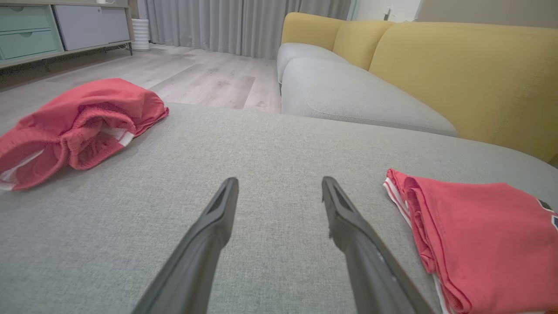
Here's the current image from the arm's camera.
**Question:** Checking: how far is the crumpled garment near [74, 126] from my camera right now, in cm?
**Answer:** 23.2 centimetres

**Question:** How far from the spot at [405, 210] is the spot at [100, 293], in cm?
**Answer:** 29.5 centimetres

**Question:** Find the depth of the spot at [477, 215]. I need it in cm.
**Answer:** 21.4 centimetres

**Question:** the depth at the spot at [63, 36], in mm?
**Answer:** 1532 millimetres

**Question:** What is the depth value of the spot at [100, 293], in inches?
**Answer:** 5.9 inches

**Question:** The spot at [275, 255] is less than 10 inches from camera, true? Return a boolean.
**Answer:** true

